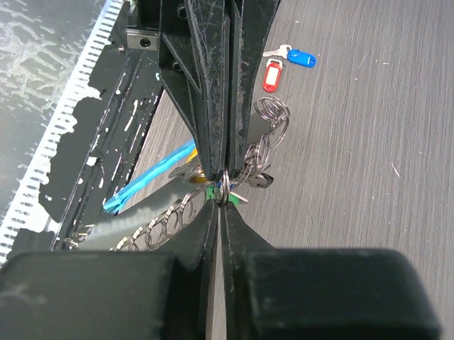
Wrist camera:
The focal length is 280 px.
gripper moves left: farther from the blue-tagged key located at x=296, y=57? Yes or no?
Yes
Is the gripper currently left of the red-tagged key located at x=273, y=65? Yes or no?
Yes
